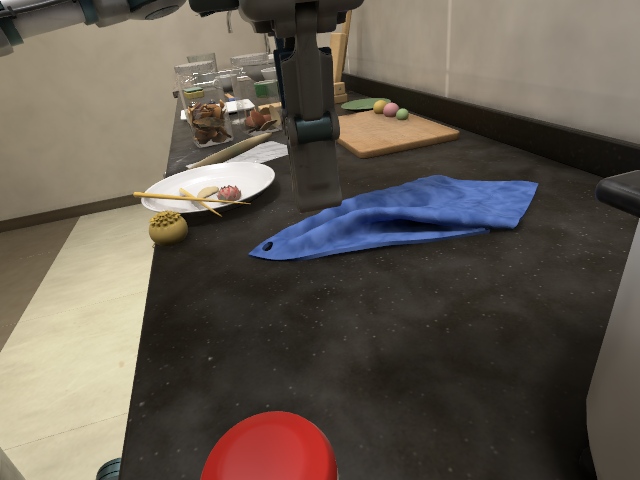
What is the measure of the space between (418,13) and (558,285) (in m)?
0.751

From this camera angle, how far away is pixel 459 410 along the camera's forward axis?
25.6cm

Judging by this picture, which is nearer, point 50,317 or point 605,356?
point 605,356

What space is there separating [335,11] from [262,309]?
0.866 ft

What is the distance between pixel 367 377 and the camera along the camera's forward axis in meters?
0.287

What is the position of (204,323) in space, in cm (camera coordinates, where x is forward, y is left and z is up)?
(36.2, 10.4, -7.5)

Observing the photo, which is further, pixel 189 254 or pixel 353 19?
pixel 353 19

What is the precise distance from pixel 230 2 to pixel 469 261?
0.318 meters

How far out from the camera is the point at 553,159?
0.602 metres

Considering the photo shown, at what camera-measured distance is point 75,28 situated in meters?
2.381

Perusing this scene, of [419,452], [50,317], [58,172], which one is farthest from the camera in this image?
[58,172]

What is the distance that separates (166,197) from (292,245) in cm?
24.1

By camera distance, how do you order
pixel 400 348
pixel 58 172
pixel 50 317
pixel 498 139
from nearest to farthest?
pixel 400 348 < pixel 498 139 < pixel 50 317 < pixel 58 172

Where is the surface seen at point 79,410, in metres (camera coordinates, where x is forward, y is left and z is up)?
(1.316, 0.785, -0.556)

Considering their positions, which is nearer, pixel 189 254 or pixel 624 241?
pixel 624 241

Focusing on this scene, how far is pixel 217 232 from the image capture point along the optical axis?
522 millimetres

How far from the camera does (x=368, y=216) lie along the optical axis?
1.471 ft

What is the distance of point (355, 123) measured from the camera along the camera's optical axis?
2.905 ft

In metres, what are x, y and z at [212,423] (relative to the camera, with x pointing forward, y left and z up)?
(0.269, 0.072, -0.122)

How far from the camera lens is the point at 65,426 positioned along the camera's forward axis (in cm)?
126.7

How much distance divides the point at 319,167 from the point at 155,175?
293.5 centimetres

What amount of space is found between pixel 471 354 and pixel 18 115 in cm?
307.0

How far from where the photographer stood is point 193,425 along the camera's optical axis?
0.269 m
